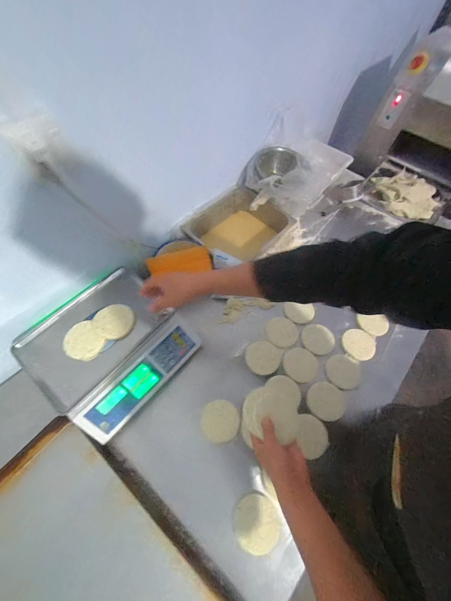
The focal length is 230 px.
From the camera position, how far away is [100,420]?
0.543 m

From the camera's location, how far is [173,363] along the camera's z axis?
63.1 centimetres

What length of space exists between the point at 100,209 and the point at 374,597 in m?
0.843

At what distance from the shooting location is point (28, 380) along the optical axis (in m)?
0.723

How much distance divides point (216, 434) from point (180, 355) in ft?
0.756

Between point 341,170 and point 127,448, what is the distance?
4.628ft

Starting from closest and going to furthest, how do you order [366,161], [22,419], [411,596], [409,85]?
[411,596], [22,419], [409,85], [366,161]

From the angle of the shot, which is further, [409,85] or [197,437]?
[409,85]

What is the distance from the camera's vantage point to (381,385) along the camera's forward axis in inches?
25.77

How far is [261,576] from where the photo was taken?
0.494 meters

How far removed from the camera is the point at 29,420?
702 millimetres

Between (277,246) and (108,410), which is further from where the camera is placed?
(277,246)

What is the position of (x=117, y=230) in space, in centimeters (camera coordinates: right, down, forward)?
(-28.8, -18.6, 61.4)

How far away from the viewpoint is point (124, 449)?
57.4cm

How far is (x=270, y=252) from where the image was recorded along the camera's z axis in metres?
0.908

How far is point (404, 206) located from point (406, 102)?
0.402 meters

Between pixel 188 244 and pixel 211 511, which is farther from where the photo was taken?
pixel 188 244

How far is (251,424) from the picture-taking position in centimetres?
46.8

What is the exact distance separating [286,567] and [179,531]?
0.817 ft

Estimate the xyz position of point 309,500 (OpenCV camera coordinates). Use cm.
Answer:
(14.4, 34.3, 39.2)

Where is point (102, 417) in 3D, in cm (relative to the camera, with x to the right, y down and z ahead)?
(-29.2, 27.8, 54.4)

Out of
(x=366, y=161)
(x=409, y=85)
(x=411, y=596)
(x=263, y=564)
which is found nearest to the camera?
(x=411, y=596)

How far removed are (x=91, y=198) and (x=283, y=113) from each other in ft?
2.365
